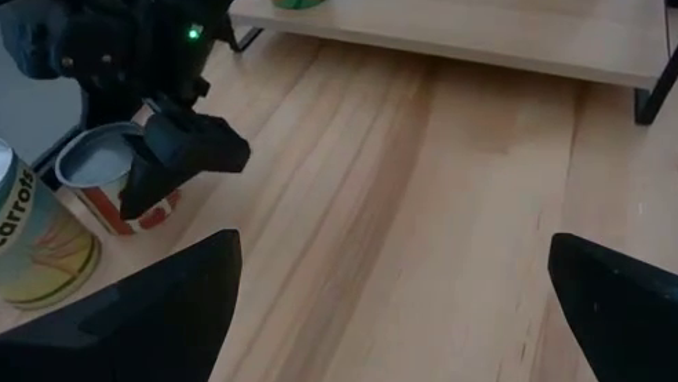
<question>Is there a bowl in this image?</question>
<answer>no</answer>
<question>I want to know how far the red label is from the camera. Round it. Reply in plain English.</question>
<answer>I'd estimate 0.31 m.</answer>
